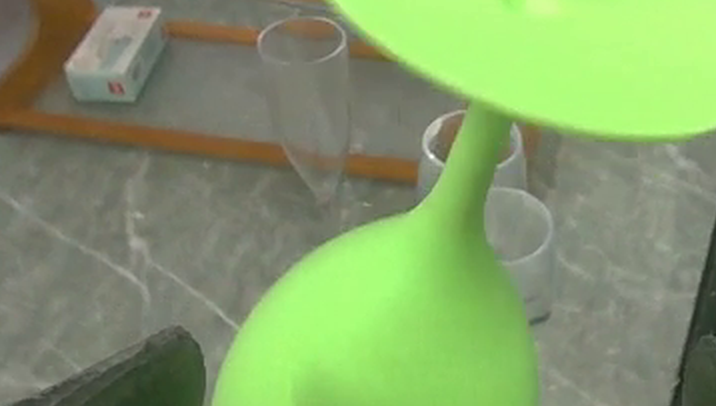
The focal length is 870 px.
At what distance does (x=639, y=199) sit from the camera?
71.1 centimetres

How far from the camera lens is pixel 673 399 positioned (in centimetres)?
56.8

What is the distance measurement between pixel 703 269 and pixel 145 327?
42.6 centimetres

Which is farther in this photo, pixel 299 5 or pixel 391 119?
pixel 299 5

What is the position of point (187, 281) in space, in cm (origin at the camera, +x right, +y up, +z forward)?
(-12.8, -6.1, 68.4)

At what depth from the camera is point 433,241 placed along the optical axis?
16.3 cm

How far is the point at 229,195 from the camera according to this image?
752 mm

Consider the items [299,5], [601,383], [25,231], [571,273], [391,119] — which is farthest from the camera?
[299,5]

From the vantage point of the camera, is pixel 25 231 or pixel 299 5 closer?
pixel 25 231

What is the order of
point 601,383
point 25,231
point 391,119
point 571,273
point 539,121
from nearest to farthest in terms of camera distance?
point 539,121
point 601,383
point 571,273
point 25,231
point 391,119

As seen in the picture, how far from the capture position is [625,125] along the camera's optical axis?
10.8 centimetres

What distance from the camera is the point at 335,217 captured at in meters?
0.72

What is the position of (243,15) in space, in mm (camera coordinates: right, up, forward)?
(-114, 192, 924)

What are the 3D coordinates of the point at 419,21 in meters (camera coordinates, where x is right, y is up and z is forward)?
(0.009, 0.024, 0.116)

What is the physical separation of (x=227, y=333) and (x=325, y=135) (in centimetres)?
17.3

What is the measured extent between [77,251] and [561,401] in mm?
399

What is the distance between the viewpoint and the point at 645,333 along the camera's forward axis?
0.61 m

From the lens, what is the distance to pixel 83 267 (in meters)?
0.70

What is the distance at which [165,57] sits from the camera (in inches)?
35.01

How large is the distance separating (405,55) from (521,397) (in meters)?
0.10

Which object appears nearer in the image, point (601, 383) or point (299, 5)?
point (601, 383)

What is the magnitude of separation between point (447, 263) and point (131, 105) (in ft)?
2.34

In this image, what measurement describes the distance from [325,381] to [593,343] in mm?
473
